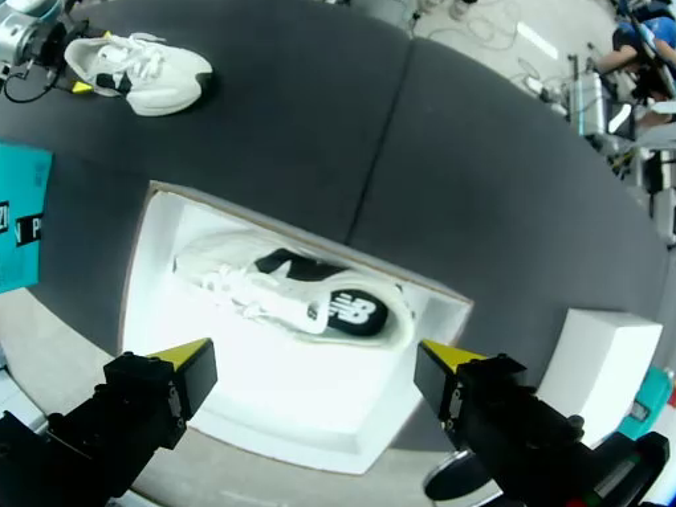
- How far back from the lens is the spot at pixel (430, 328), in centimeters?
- About 34.2 centimeters.
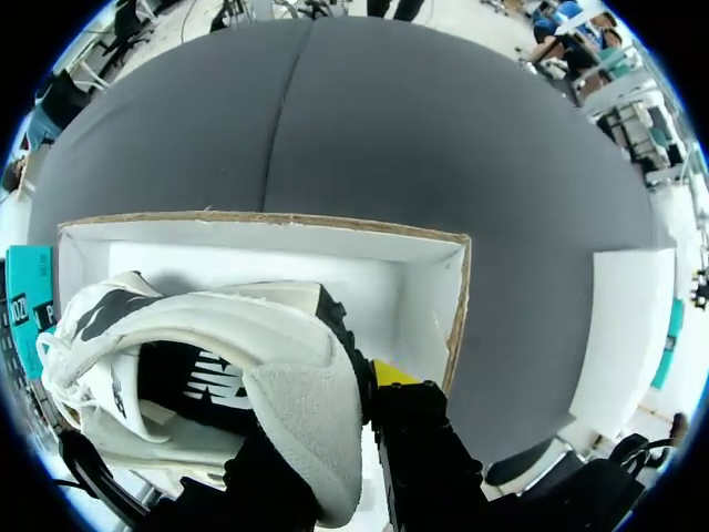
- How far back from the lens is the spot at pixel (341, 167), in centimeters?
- About 19.7 centimeters.
